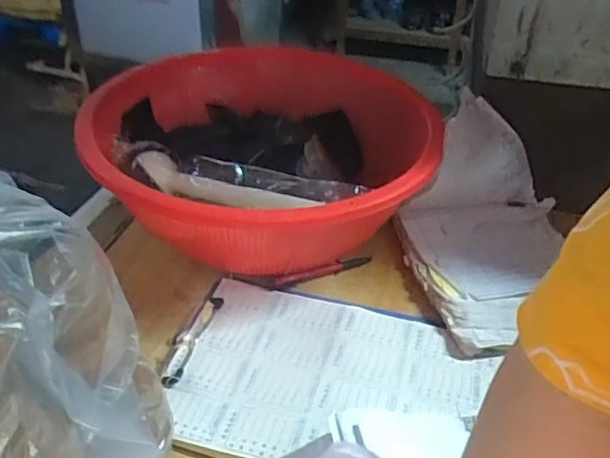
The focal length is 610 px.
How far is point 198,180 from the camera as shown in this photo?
2.247ft

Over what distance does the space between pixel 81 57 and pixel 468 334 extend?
229.8 cm

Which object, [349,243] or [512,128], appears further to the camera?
[512,128]

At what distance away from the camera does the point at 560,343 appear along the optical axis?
0.234 meters

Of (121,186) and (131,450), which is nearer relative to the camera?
(131,450)

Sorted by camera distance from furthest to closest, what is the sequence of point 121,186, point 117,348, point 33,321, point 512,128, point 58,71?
point 58,71, point 512,128, point 121,186, point 117,348, point 33,321

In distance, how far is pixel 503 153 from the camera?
73.1cm

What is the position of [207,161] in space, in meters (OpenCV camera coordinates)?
(-0.109, -0.076, 0.680)

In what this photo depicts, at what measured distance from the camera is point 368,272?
2.305 ft

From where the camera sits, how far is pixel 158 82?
2.659ft

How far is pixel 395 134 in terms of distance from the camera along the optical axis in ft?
2.818

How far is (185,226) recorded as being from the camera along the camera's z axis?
559 mm

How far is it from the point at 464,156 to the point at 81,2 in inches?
86.20

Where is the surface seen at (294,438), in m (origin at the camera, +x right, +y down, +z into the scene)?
(-0.009, 0.174, 0.505)

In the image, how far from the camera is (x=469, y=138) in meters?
0.700

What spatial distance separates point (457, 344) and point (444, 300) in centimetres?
5.5

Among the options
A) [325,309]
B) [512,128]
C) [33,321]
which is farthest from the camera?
[512,128]

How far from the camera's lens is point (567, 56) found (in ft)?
2.310

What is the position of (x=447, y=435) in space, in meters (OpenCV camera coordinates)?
(0.113, 0.163, 0.482)

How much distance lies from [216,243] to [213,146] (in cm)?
19.6

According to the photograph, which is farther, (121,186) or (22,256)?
(121,186)

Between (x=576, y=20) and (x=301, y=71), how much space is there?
367 millimetres

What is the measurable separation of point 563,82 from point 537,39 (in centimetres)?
6.4
